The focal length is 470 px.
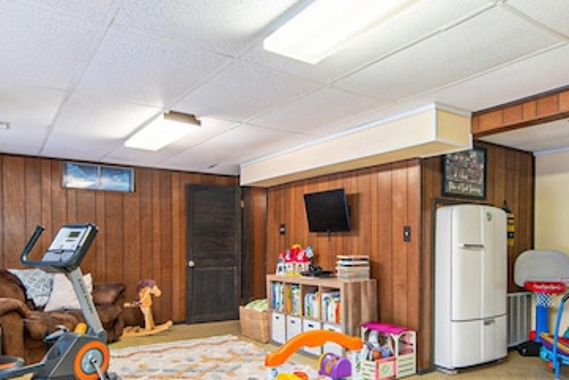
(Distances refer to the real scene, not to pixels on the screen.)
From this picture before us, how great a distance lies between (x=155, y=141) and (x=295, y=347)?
10.3 ft

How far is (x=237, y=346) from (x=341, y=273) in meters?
1.76

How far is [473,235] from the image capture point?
174 inches

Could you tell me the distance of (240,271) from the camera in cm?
767

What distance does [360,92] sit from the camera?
3579 millimetres

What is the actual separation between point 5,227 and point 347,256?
4427 mm

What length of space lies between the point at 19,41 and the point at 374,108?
245cm

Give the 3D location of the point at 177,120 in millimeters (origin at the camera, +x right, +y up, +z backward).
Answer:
(-896, 580, -4351)

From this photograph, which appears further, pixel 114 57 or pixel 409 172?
pixel 409 172

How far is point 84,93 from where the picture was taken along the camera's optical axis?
3879 mm

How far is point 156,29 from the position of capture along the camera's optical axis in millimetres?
2675

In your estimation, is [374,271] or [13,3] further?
[374,271]

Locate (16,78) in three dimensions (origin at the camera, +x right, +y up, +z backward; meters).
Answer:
(-1.77, 0.73, -3.57)

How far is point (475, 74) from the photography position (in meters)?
3.09

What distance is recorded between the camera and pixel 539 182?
555 cm

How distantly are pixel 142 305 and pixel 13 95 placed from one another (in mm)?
3606

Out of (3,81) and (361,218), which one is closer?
(3,81)

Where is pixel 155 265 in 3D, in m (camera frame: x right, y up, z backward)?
(-1.88, -1.16, -7.29)

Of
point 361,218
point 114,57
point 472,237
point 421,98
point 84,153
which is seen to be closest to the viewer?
point 114,57

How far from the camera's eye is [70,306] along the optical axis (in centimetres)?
601

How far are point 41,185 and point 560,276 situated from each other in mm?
6651

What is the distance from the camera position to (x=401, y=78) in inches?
127

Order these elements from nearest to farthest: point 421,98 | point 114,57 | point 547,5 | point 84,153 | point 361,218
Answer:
1. point 547,5
2. point 114,57
3. point 421,98
4. point 361,218
5. point 84,153
